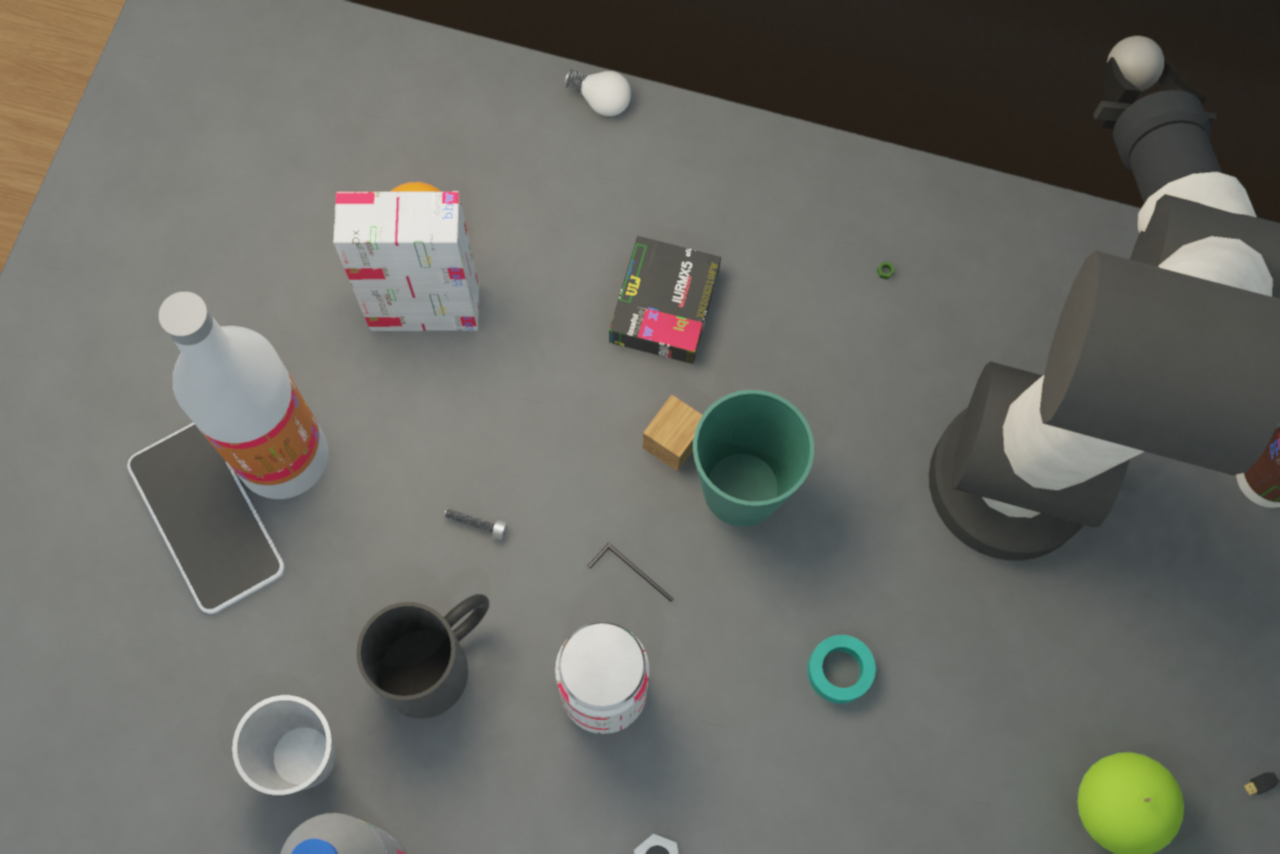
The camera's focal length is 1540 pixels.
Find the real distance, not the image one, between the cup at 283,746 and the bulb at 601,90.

About 0.61 m.

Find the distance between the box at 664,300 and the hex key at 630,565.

About 0.22 m.

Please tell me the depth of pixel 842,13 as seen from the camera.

About 1.41 m.

